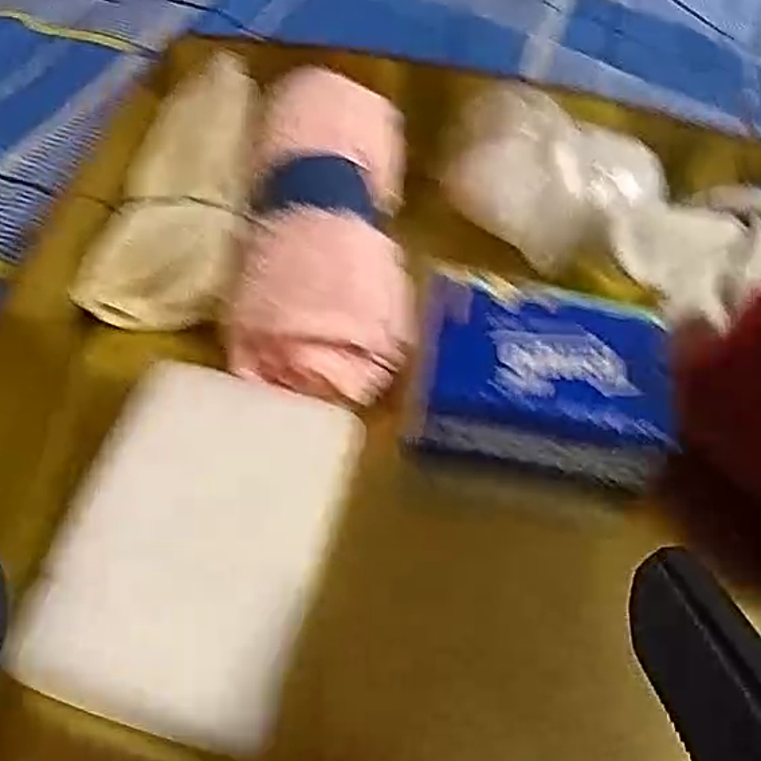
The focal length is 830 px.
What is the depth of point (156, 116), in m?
0.295
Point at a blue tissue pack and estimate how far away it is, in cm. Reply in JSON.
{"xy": [545, 379], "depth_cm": 22.0}
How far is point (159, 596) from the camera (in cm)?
17.8
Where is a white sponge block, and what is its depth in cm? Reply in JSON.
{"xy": [191, 520], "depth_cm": 19.3}
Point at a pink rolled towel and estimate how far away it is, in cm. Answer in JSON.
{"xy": [325, 238], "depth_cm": 23.6}
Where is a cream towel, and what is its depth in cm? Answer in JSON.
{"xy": [163, 200], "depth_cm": 26.9}
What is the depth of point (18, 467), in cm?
20.3
